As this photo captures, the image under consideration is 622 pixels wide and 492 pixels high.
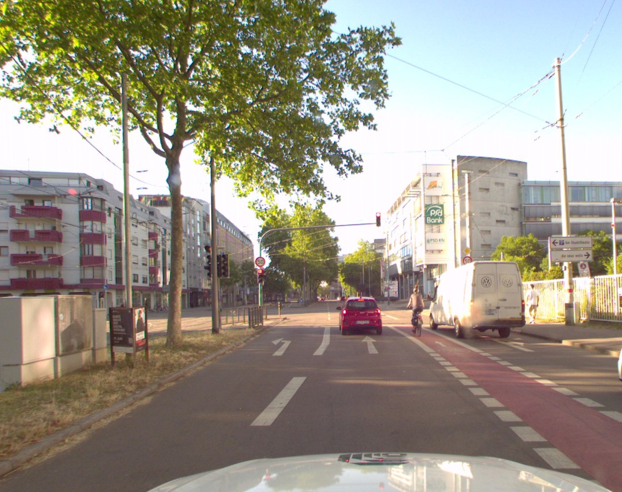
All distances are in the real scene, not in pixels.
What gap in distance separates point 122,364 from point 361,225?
17.8 meters

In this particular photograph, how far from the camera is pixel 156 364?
899 cm

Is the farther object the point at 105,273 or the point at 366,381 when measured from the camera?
the point at 105,273

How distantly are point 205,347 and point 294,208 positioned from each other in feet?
17.8

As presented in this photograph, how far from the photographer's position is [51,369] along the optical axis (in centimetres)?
804

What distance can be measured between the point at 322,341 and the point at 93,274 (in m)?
48.8

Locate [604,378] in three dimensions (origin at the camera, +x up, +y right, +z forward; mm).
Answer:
(-2331, 5295, 6772)

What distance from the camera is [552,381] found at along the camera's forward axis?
6.69m

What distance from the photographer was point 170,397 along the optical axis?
6.67m

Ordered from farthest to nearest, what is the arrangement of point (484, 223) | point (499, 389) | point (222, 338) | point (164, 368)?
point (484, 223), point (222, 338), point (164, 368), point (499, 389)

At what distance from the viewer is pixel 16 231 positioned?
53.6 m

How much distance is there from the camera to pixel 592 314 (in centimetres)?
1608

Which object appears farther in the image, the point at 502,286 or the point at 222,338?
the point at 222,338

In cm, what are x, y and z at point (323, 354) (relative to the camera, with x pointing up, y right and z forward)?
(-280, 35, 1080)

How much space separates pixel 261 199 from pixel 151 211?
228 ft

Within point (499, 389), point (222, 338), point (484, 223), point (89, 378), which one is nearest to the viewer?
point (499, 389)

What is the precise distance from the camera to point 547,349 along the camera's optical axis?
35.1 ft

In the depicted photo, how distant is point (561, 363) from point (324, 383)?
5.45 metres

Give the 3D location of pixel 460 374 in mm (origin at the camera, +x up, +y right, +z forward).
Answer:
(-2394, 2847, 7521)

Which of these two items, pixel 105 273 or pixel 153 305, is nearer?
pixel 105 273

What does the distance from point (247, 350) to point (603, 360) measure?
9270 mm

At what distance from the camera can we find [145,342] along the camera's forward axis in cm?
921

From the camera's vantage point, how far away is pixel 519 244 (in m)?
64.9
